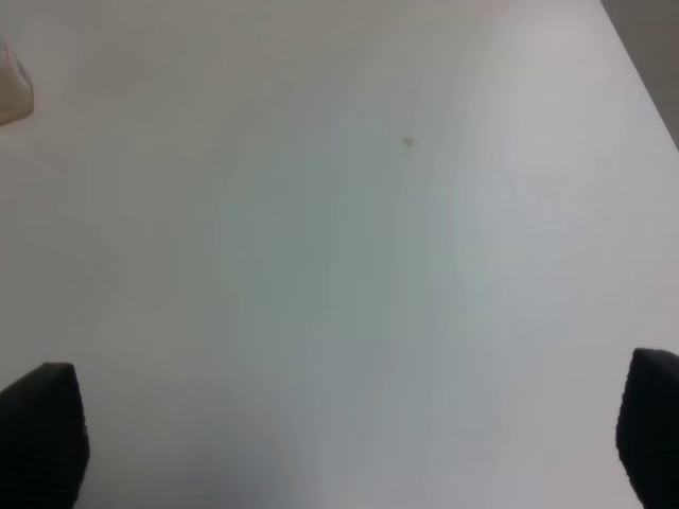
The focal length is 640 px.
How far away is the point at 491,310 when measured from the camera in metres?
0.379

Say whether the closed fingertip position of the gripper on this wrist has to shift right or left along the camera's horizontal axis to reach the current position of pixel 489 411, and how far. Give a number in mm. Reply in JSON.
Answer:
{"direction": "right", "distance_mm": 78}

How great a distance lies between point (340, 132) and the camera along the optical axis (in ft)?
1.511

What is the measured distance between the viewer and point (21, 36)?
524mm

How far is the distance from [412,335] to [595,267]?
123 millimetres

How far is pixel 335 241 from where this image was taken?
0.409 m

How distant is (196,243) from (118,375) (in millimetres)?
95

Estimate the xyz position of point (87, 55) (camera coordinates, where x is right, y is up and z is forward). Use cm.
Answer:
(-19.6, 16.0, 50.8)

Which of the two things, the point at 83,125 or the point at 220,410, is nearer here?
the point at 220,410

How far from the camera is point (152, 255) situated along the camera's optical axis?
0.407m

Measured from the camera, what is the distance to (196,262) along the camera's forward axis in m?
0.403

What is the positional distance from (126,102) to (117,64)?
44 millimetres

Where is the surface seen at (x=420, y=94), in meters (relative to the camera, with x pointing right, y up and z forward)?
(0.062, 0.122, 0.478)

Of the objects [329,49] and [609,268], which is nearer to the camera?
[609,268]

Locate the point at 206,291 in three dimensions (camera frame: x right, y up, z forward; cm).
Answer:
(-8.0, -2.0, 39.2)

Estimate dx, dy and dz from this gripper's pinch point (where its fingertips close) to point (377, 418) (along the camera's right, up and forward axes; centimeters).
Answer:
(1.7, -5.5, 22.6)

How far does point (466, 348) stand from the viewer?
366 mm

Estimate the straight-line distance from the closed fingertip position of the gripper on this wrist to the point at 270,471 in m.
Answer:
0.230

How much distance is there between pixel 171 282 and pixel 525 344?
0.706 ft

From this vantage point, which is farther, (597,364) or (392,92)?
(392,92)

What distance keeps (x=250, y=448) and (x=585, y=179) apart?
0.276 metres

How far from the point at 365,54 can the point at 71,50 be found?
0.764 feet

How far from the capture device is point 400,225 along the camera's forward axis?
0.414m

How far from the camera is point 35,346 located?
376 mm

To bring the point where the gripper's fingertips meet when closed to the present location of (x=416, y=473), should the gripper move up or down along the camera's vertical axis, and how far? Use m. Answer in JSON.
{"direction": "down", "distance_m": 0.080}
